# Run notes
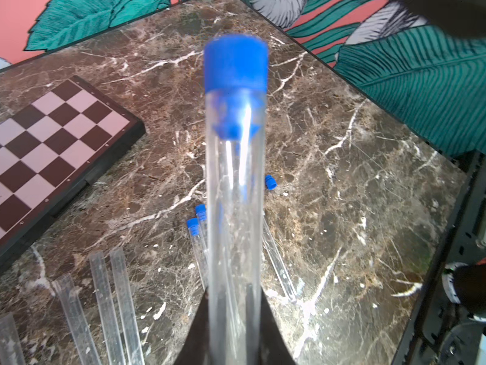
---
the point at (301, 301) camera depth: 28.6 centimetres
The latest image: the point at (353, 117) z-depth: 44.7 centimetres
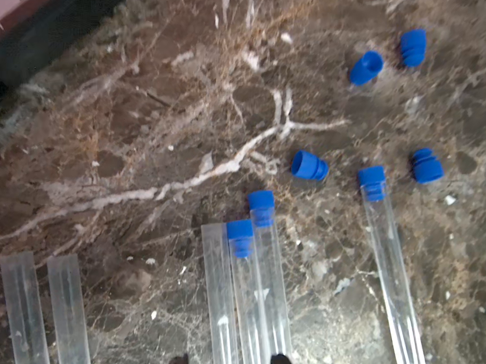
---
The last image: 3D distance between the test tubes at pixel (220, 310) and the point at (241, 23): 18.0 centimetres
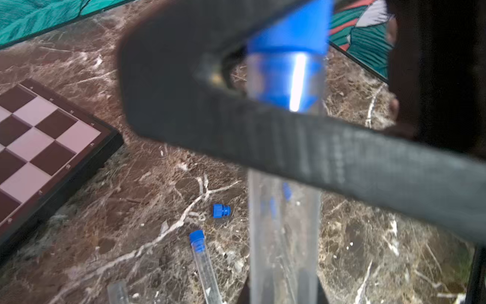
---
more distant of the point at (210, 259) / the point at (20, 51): the point at (20, 51)
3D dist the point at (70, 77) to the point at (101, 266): 26.8 centimetres
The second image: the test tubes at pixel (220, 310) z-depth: 17.6 centimetres
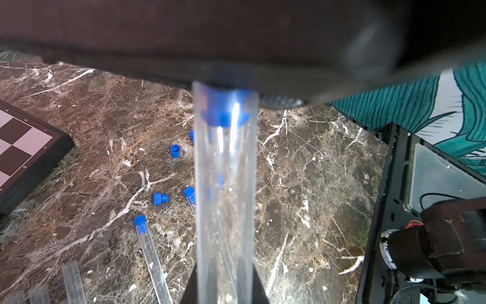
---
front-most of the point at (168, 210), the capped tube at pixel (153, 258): the capped tube at pixel (153, 258)
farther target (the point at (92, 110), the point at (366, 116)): the point at (366, 116)
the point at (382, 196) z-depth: 42.9 centimetres
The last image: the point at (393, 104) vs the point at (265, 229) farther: the point at (393, 104)
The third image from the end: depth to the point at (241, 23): 21.2 centimetres
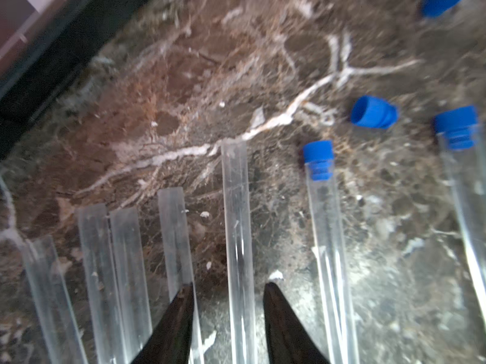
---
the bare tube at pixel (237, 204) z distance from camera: 12.7 centimetres
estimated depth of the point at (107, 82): 13.0 centimetres
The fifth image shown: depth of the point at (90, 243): 12.3 centimetres
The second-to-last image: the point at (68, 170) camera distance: 27.6 centimetres
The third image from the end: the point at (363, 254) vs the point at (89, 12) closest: the point at (363, 254)
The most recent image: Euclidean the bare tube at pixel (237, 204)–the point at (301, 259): 4.9 centimetres
